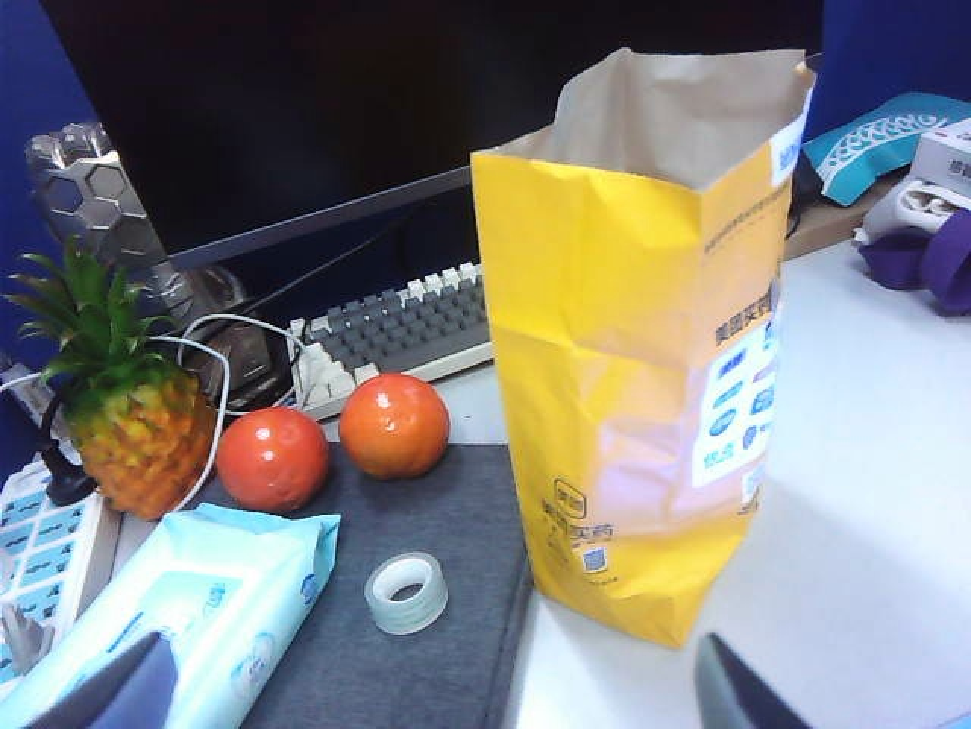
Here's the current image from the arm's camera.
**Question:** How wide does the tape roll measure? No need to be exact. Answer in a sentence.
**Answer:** The width across the tape roll works out to 5 cm.

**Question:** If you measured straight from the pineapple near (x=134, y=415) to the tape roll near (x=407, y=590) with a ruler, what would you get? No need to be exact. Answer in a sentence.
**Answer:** The distance of the pineapple from the tape roll is about 25 cm.

